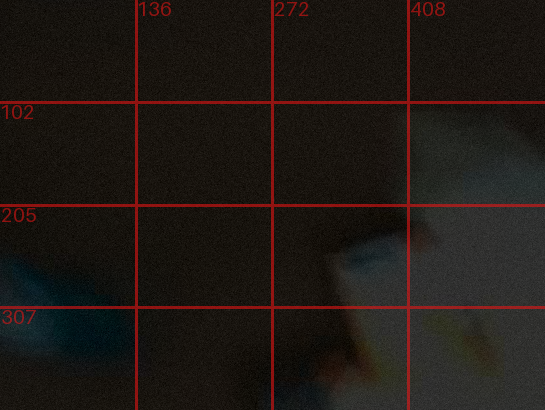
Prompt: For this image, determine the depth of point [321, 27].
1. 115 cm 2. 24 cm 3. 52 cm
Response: 3.

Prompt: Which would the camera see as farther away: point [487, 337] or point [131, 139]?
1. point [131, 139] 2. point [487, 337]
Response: 1.

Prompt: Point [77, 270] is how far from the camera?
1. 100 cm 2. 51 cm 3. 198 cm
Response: 2.

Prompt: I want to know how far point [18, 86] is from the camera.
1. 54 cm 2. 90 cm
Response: 1.

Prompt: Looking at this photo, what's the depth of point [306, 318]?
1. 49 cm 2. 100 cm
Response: 1.

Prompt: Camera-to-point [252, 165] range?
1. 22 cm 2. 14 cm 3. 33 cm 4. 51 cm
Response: 4.

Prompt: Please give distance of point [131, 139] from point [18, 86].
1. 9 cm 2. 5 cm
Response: 1.

